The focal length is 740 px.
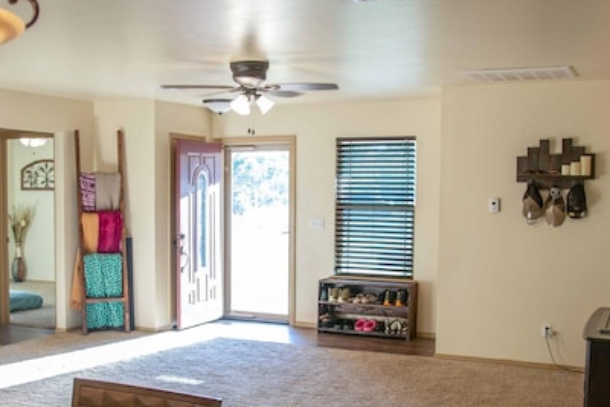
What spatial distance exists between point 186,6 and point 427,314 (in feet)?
15.7

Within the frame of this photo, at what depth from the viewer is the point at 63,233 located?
23.9ft

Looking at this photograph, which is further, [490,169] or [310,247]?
[310,247]

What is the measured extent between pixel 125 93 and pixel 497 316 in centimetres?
400

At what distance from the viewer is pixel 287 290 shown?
326 inches

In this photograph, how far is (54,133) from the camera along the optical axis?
7.23 m

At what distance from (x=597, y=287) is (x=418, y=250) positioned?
189cm

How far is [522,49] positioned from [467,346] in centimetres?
283

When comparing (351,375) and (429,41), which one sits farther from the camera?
(351,375)

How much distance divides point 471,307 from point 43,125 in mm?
4355

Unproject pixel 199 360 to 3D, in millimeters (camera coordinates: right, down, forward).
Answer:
(-903, 1340, 6198)

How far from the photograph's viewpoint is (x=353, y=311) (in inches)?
299

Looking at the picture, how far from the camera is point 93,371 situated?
5.75 metres

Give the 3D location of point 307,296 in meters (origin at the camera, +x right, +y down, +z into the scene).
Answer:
(0.02, 1.02, 8.06)

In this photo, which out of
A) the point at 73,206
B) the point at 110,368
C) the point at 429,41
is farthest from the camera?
the point at 73,206

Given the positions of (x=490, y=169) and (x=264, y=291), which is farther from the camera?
(x=264, y=291)

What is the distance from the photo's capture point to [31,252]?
10219 mm

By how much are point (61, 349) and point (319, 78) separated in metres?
3.32

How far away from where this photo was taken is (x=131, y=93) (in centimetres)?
706

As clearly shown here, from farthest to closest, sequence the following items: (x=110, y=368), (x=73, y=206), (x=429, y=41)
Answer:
1. (x=73, y=206)
2. (x=110, y=368)
3. (x=429, y=41)

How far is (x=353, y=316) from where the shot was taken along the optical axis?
762cm

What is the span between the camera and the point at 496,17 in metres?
3.97

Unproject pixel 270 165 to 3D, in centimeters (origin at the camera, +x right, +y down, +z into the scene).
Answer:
(-39, -43, 835)
